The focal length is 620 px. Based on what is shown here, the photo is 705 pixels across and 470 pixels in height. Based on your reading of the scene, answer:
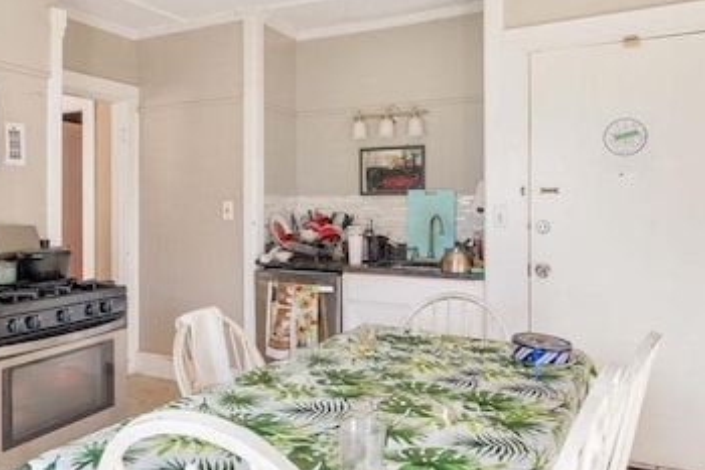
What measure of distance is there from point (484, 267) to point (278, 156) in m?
1.66

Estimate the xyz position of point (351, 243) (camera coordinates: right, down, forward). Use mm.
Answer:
(-27, 50, 4016)

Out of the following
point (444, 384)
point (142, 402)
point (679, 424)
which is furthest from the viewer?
point (142, 402)

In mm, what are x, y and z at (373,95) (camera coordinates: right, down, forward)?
(123, -963, 4348)

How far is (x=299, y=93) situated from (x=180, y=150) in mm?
989

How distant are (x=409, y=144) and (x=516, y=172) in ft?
3.58

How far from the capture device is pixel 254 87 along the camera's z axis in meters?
3.98

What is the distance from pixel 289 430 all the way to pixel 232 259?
275 cm

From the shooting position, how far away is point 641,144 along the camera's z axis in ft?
10.1

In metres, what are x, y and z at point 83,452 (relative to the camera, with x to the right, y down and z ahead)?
(-0.57, 0.46, 1.24)

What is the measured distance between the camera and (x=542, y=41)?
3217 millimetres

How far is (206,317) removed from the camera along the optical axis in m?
2.21

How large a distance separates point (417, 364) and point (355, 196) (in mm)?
2472

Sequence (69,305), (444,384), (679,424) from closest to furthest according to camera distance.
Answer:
(444,384)
(69,305)
(679,424)

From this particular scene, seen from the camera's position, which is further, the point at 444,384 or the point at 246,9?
the point at 246,9

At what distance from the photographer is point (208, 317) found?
2219mm

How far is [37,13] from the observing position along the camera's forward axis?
2.98 m

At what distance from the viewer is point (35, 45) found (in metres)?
2.97

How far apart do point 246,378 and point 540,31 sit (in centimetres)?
236

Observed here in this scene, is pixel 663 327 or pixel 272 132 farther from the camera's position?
pixel 272 132

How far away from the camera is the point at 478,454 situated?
1.33 metres

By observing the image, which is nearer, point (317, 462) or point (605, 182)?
point (317, 462)

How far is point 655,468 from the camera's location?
3156 mm
